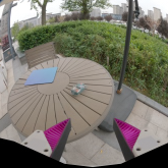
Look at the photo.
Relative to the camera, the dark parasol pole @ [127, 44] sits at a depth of 31 inches.
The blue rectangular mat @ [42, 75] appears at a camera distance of 26 inches.
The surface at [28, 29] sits 97 inches from the camera.
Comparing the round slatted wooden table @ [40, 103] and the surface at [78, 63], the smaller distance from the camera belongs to the round slatted wooden table @ [40, 103].
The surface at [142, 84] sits 55 inches from the camera.
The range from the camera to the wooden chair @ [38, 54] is 47 inches.
